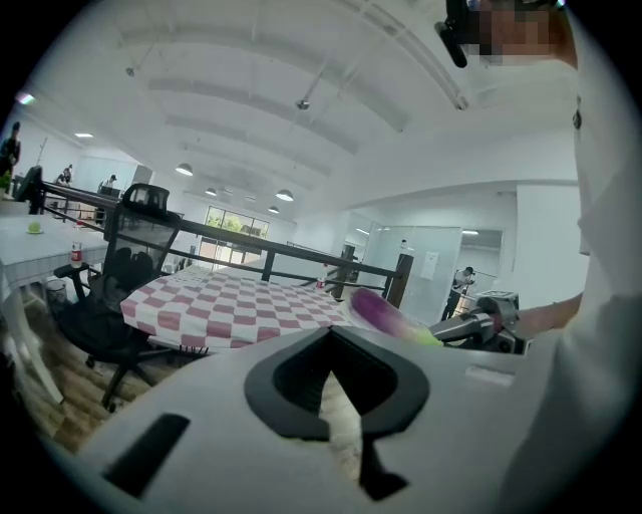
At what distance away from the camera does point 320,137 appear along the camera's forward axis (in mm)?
3312

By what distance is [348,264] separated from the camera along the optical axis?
4.958 feet

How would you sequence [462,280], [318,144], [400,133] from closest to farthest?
[400,133] → [462,280] → [318,144]

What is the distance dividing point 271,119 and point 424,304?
236.94 inches

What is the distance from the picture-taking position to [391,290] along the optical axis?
2.010 m

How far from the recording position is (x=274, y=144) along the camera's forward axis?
12.440 feet

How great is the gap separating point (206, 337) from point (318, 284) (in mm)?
888

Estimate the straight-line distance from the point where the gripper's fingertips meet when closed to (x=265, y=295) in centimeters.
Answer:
85.1

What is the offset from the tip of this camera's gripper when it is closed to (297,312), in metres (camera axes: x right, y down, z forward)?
(-0.152, 0.241, 0.652)

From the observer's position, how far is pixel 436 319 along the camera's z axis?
2976mm

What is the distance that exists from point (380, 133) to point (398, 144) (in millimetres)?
706

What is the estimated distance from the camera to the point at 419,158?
198.3 cm

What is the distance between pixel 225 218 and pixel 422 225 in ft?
23.850

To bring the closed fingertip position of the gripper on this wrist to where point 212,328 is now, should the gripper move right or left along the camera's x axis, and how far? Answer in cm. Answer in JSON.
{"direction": "left", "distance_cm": 40.9}

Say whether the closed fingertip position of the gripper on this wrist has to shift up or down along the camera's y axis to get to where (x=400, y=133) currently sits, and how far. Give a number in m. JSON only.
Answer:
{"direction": "up", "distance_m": 2.542}

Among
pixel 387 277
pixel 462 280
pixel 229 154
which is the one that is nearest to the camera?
pixel 387 277

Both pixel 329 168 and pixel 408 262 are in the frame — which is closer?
pixel 408 262

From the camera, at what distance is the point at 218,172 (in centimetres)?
464.4

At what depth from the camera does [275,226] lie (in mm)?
6135

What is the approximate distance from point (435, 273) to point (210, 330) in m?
4.260

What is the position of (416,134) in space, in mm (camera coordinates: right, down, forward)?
(1652, -2211, 2036)

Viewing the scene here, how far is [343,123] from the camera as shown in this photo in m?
2.798

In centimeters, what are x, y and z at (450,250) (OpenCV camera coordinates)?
(303.2, -15.0, 304.0)

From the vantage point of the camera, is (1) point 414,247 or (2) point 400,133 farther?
(1) point 414,247

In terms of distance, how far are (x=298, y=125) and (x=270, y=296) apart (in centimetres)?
408.0

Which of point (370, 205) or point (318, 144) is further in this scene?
point (318, 144)

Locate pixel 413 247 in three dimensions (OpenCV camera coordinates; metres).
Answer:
(2.527, -0.263, 3.955)
